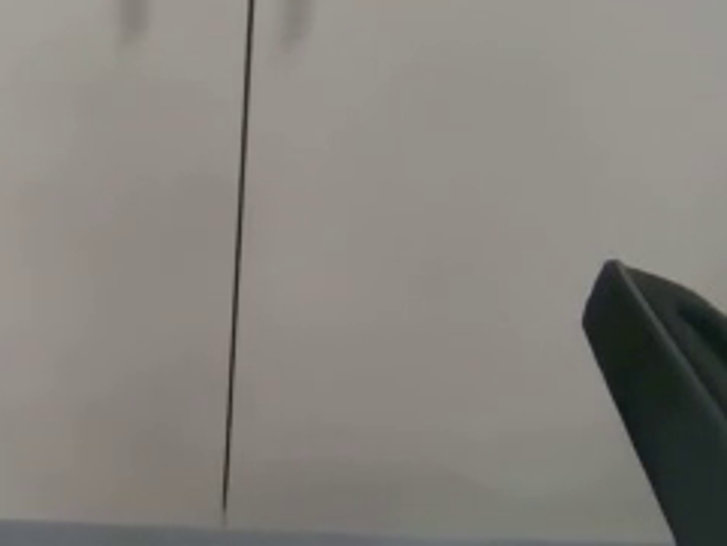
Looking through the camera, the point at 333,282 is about 509 millimetres away.
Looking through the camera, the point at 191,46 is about 422 millimetres away.
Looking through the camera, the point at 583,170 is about 487 millimetres away.
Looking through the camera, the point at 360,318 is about 528 millimetres away.
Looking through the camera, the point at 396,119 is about 458 millimetres away.
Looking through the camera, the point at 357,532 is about 685 millimetres away.
